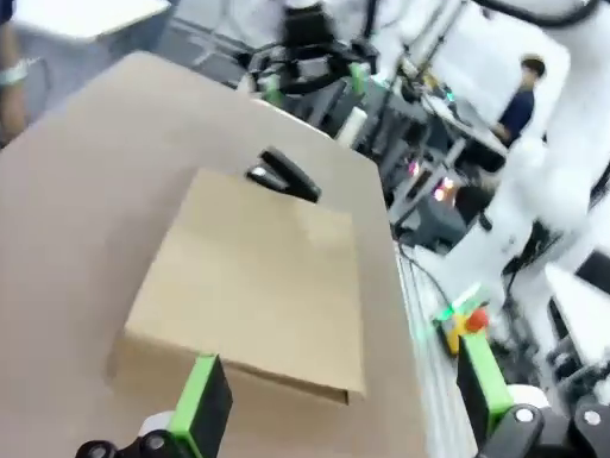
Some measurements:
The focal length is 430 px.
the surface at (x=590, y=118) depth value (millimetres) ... 605
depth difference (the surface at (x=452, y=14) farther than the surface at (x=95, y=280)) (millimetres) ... 2002
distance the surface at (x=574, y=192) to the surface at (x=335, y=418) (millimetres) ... 591
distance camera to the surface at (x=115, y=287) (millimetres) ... 396
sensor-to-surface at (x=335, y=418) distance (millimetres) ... 410
